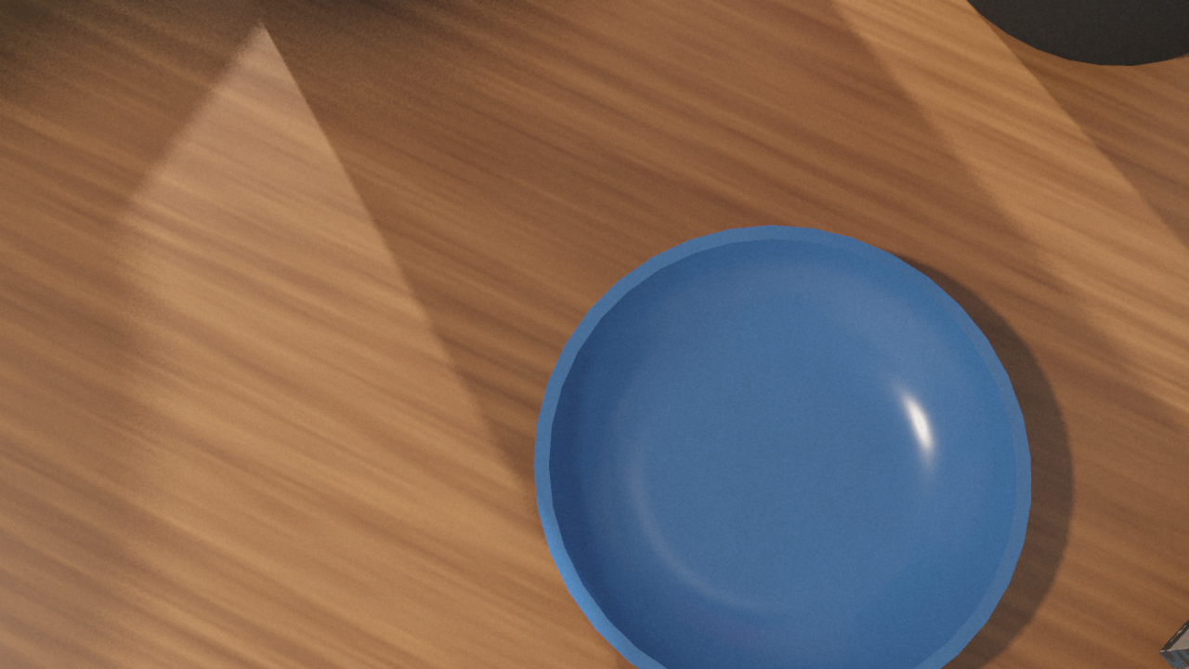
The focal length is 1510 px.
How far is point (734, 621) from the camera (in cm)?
30.9
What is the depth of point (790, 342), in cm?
32.5
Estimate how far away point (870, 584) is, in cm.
31.2
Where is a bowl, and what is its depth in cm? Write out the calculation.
Pixel: (782, 460)
Edges: (535, 446), (1027, 446)
Size in pixels = 1027 - 535 = 492 px
Actual size ≈ 9.9 cm
Depth = focal length · actual size / size in pixels = 1510 · 9.9 / 492 = 30.4 cm
